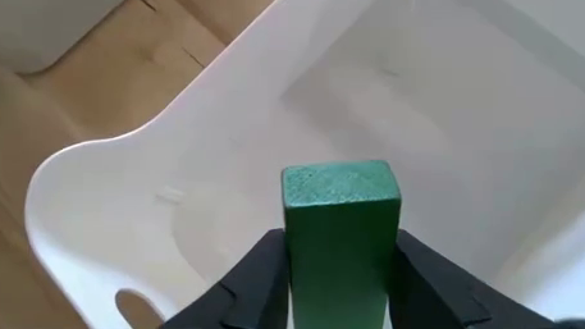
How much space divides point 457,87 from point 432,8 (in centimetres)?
4.2

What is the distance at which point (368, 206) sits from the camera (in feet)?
0.286

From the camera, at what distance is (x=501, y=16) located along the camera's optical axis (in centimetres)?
19.5

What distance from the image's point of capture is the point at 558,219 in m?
0.173

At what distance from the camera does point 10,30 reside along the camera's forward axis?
0.194 meters

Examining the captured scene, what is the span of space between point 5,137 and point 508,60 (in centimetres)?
25.8

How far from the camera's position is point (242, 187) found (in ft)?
0.644

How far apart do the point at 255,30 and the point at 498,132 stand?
0.115m

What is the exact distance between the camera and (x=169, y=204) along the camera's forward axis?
7.71 inches

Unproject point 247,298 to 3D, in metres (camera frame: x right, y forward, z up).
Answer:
(-0.007, 0.068, -0.022)

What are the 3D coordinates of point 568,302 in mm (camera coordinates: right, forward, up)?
(114, 166, -57)

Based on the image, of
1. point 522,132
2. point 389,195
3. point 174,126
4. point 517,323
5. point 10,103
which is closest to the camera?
point 517,323

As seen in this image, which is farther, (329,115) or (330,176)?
(329,115)

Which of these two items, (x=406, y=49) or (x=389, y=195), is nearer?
(x=389, y=195)

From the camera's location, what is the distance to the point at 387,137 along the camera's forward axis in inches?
7.52

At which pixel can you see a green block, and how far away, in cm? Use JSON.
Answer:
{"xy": [341, 264], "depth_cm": 9.6}

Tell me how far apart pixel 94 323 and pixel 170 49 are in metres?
0.151

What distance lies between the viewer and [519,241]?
173 millimetres
